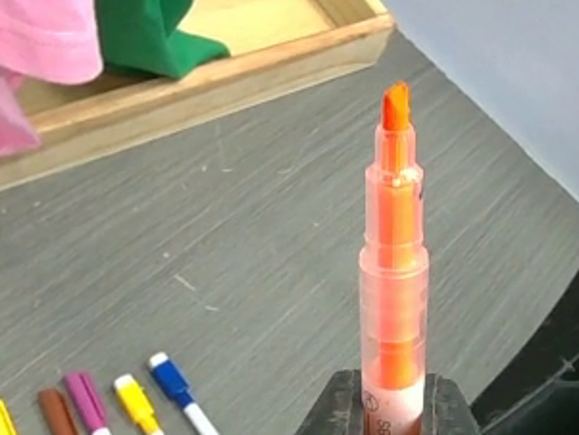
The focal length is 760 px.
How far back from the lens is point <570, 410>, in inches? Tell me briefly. From the viewpoint of this photo, point <570, 410> is 6.3 in away.
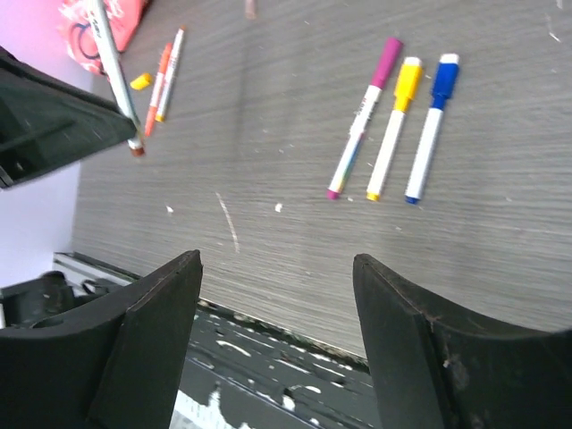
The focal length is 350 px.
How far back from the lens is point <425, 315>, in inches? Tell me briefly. From the viewpoint of this photo, point <425, 315> is 3.2 in away.
